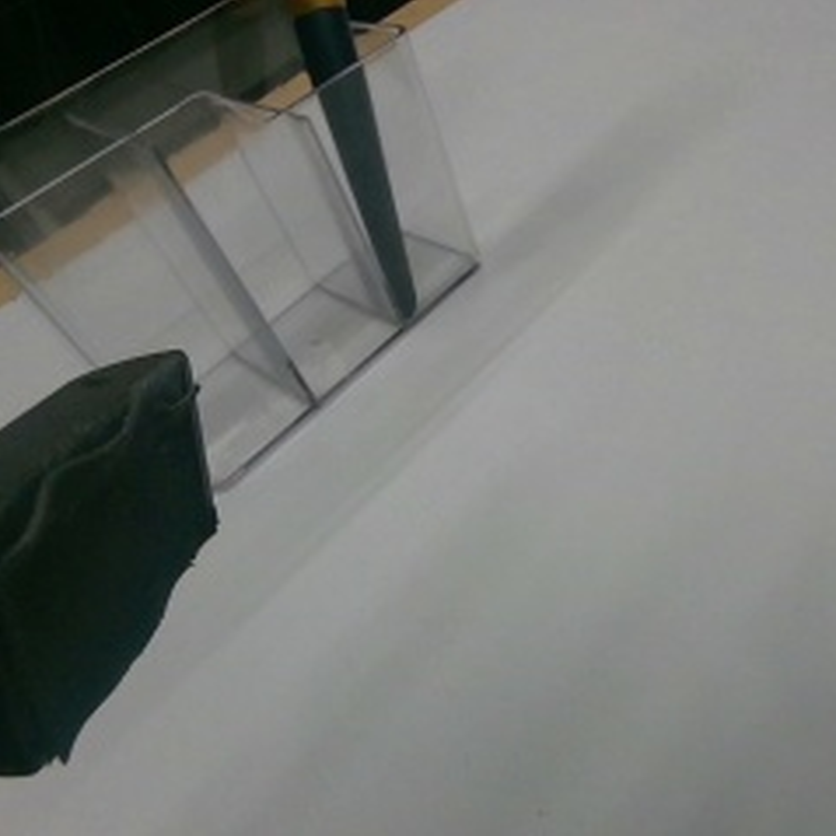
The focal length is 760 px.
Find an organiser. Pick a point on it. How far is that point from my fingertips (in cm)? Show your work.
Where the fingertips would meet: pixel (547, 383), depth ≈ 10.8 cm
Organiser: pixel (155, 197), depth ≈ 18.9 cm
Ahead = object depth - fingertip depth = 18.9 - 10.8 = 8.1 cm
Right of the fingertips ≈ -9.4 cm
Down from the fingertips ≈ -5.0 cm
Distance = √(ahead² + right² + down²) = √(8.1² + (-9.4)² + (-5.0)²) = 13.4 cm
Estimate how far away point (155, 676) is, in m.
0.19
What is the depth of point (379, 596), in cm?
19.4
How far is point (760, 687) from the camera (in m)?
0.16
